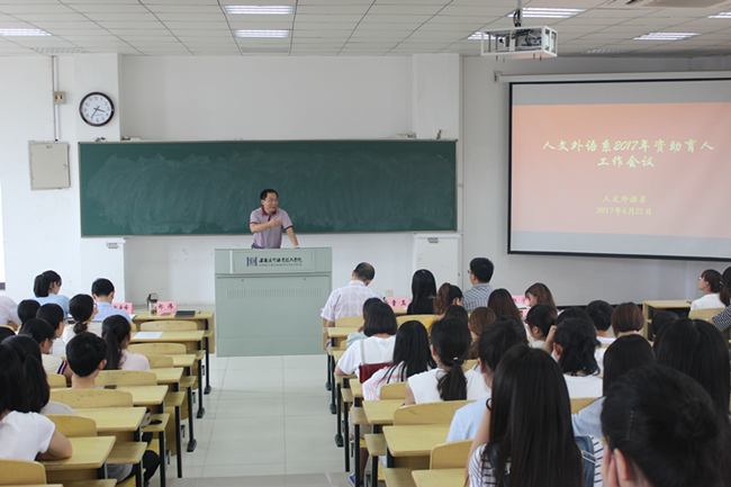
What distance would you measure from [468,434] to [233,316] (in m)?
3.71

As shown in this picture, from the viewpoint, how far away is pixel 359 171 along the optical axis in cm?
717

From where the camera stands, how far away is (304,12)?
209 inches

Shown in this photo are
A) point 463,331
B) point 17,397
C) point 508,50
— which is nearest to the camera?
point 17,397

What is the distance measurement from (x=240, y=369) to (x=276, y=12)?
11.1 ft

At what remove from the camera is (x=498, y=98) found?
7.46m

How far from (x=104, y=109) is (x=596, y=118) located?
6.07 meters

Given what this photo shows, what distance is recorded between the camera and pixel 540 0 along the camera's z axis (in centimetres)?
498

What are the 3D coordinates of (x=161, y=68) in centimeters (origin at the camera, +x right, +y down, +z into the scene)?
(-255, -219, 708)

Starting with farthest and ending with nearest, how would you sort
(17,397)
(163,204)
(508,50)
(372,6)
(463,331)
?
(163,204), (372,6), (508,50), (463,331), (17,397)

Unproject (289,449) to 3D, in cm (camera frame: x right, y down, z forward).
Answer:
(-49, 133, 365)

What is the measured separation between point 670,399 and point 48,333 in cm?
302

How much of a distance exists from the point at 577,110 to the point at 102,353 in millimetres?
6347

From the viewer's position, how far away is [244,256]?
5.20 meters

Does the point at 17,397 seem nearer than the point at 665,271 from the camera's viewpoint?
Yes

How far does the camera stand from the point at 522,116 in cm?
725

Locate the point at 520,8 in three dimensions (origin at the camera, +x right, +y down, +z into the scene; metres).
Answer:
(1.24, -1.89, 4.54)

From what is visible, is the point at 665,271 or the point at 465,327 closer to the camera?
the point at 465,327

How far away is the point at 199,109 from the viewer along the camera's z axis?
23.5 ft

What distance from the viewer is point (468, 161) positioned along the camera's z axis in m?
7.48

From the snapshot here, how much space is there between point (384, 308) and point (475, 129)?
15.6 ft

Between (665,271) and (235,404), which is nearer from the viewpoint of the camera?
(235,404)

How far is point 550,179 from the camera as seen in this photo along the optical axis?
7266 mm
